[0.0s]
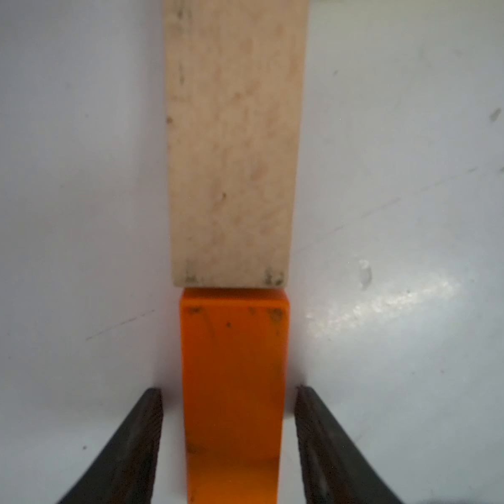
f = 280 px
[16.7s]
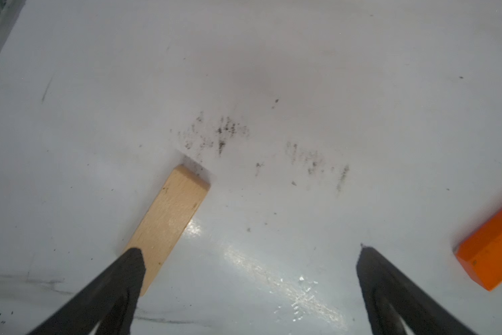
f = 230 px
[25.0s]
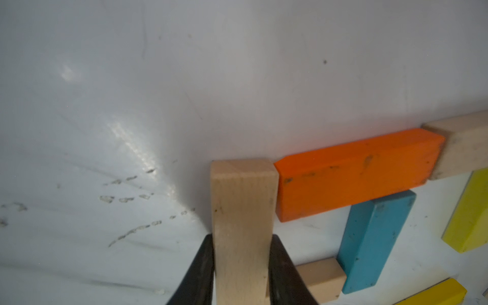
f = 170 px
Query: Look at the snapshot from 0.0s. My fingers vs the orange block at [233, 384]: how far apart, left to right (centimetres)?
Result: 0.1 cm right
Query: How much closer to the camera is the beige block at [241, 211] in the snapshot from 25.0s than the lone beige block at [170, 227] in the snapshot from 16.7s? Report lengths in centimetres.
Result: 8.6 cm
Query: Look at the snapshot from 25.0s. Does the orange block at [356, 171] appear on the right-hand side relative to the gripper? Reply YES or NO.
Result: YES
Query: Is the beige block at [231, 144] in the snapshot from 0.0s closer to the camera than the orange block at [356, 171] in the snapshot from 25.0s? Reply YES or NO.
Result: YES
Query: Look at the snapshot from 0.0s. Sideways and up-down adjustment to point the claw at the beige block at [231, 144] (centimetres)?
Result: 0.0 cm right / 7.9 cm up
